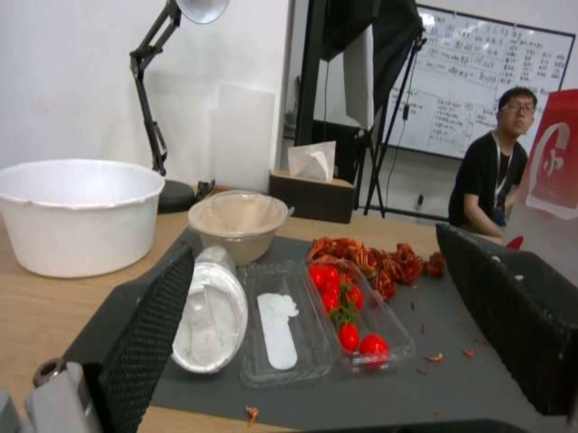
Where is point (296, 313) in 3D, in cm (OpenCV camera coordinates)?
(1.2, 9.7, 40.4)

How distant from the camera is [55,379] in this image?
6.2 cm

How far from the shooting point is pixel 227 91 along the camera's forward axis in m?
0.78

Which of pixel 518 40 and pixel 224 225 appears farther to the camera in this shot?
pixel 518 40

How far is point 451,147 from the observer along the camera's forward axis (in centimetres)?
256.9

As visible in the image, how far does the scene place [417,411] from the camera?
11.74 inches

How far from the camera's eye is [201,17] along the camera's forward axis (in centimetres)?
52.1

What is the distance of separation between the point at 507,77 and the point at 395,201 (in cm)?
118.3

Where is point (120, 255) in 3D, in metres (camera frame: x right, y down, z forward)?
(-0.251, 0.041, 0.437)

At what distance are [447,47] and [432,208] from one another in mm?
1108

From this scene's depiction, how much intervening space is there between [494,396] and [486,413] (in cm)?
3.6

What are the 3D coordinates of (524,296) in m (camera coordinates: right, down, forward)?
(0.062, 0.015, 0.076)

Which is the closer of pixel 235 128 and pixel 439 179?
pixel 235 128

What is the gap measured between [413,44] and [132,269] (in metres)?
1.42

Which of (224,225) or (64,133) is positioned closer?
(224,225)

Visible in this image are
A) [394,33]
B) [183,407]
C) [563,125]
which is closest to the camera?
[183,407]

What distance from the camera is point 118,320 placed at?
0.08 m

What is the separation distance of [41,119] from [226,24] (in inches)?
21.89

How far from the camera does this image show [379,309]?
0.41 m

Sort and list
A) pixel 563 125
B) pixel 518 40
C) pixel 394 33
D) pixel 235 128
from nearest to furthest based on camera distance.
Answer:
pixel 563 125
pixel 235 128
pixel 394 33
pixel 518 40

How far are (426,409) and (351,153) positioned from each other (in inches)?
97.54

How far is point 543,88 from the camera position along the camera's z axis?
2.44 meters

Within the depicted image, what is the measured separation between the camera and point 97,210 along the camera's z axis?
38.4 centimetres
